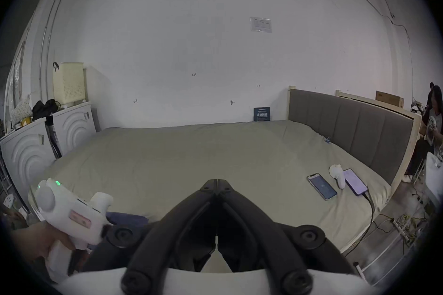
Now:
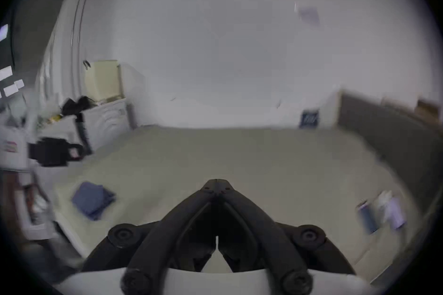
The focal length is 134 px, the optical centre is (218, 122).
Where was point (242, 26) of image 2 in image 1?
[199, 32]
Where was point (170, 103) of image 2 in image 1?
[132, 105]
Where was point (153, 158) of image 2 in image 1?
[118, 154]
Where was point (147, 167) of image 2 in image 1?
[113, 161]
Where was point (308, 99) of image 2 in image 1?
[259, 96]
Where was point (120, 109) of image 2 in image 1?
[86, 112]
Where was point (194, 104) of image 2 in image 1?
[154, 104]
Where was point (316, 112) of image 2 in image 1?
[268, 107]
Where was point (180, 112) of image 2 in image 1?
[142, 113]
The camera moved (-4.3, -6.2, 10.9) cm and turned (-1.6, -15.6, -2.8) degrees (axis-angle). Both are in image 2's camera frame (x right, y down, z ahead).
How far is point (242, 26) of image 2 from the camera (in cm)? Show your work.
Same point in image 1: (199, 32)
Lens distortion: too large to triangulate
Depth by eye: about 92.4 cm
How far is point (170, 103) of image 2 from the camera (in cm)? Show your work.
Same point in image 1: (132, 105)
Lens distortion: too large to triangulate
Depth by eye: about 127.4 cm
